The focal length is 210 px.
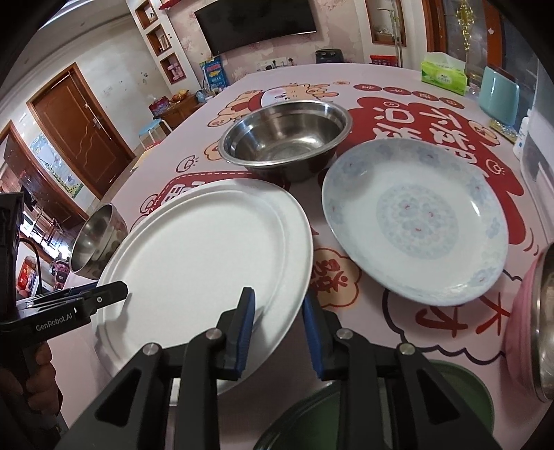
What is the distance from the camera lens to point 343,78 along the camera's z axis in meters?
0.40

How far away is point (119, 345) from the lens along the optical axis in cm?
13.0

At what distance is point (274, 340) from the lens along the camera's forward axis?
0.10 metres

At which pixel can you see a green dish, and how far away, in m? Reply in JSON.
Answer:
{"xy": [316, 420], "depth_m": 0.096}

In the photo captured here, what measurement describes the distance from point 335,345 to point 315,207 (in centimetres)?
14.3

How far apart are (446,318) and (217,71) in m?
2.47

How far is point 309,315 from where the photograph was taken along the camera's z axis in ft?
0.32

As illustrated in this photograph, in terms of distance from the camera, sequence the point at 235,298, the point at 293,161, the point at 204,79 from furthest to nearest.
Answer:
the point at 204,79, the point at 293,161, the point at 235,298

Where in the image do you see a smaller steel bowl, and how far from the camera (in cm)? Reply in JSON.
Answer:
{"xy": [287, 138], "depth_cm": 26.0}

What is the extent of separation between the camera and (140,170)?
0.38 meters

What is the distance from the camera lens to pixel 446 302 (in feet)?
0.31

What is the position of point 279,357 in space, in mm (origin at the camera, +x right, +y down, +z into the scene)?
(1, 84, 134)

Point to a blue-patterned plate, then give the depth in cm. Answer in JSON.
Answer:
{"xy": [416, 222], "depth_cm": 15.6}

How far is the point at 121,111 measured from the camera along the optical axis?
2.10 metres

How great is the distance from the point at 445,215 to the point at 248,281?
0.596 feet

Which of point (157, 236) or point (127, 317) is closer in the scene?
point (127, 317)

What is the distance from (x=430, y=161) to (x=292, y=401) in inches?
9.96

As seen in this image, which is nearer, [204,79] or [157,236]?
[157,236]

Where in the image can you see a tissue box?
(443,76)

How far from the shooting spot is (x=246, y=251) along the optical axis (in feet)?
0.54

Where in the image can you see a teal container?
[499, 97]

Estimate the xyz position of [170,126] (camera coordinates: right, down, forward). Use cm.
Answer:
(-119.6, -126.1, 190.6)
